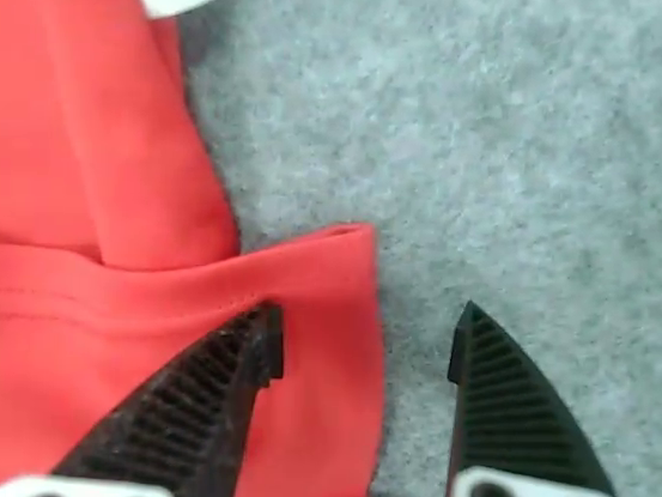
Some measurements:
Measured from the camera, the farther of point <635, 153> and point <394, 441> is point <394, 441>.
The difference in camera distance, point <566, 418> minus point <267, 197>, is -0.030 meters.
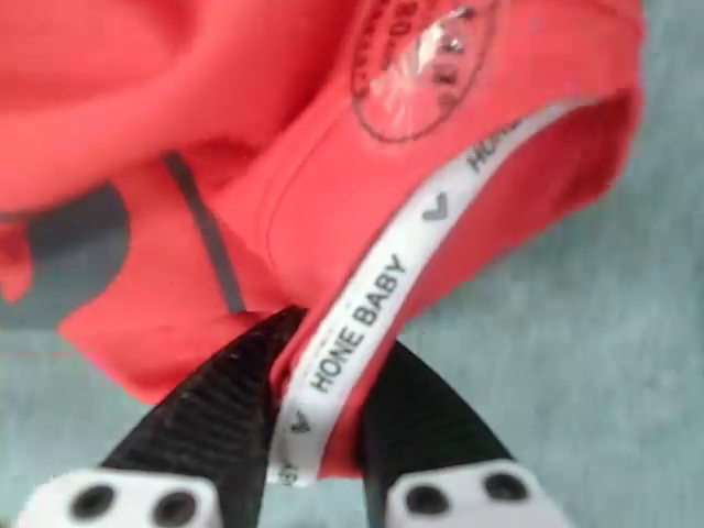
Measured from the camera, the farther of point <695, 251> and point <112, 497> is point <695, 251>.
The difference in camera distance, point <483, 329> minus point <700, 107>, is 0.039 meters.
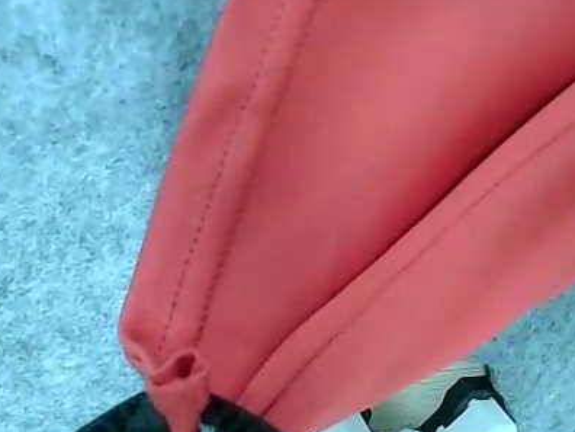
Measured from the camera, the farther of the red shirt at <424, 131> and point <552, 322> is point <552, 322>.
